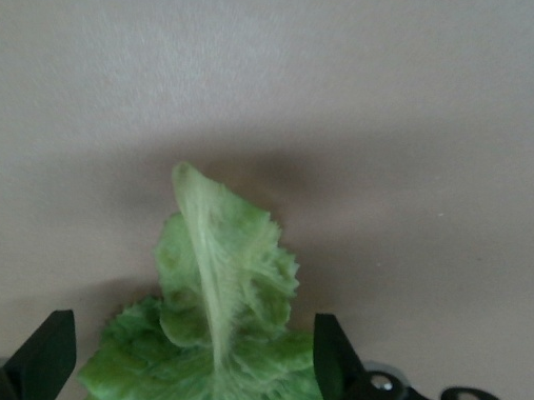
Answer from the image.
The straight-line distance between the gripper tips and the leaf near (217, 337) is 1.0 centimeters.
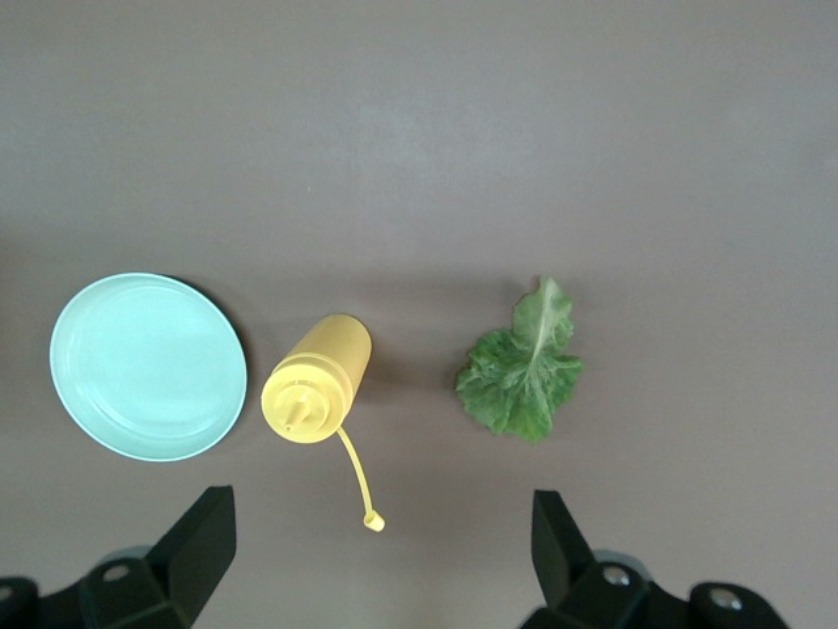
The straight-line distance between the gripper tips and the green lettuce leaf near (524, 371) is 36.2 centimeters.
